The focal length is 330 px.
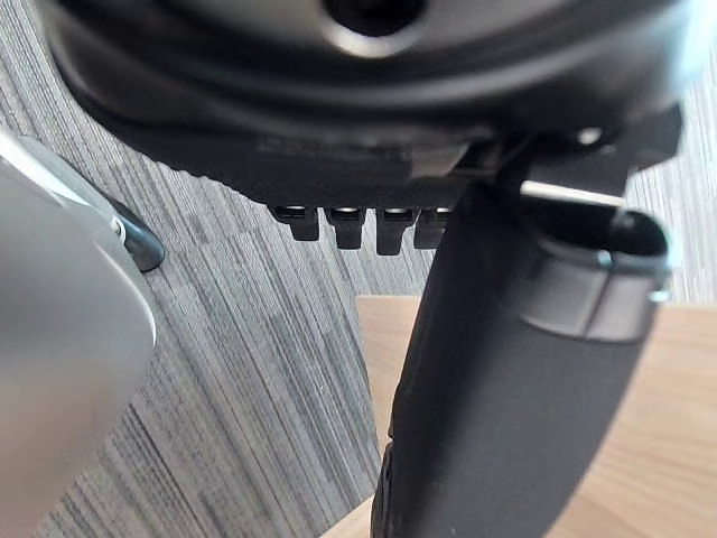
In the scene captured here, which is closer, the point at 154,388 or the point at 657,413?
the point at 657,413

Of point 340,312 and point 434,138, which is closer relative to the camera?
point 434,138

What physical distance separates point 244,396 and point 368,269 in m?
0.33

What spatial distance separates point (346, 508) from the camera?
2.247ft

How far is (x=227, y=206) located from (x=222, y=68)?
57.7cm

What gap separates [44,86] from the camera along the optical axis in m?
0.45

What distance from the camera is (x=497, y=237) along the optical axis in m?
0.04

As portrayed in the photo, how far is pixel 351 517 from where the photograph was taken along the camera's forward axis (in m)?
0.68

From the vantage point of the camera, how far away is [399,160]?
0.171 ft

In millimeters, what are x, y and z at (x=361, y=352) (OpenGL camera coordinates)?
(-22, -135, -690)

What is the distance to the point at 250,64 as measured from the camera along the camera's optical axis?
40 mm

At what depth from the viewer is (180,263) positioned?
20.95 inches

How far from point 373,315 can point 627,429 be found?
1.244 feet

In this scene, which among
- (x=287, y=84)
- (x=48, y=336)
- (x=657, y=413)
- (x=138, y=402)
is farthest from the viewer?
(x=138, y=402)

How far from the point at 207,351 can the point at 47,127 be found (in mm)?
381

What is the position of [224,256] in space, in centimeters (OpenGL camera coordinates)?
(-24.7, 5.2, -56.2)

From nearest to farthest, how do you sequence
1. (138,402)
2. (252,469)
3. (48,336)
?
(48,336), (138,402), (252,469)

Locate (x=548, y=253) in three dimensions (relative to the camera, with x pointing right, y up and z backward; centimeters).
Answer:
(2.1, 0.4, -4.0)

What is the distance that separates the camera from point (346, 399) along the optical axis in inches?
26.69

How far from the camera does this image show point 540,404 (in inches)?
1.76

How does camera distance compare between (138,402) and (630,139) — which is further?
(138,402)

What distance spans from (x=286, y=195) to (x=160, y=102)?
34mm

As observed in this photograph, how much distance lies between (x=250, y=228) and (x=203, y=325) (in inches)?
7.09
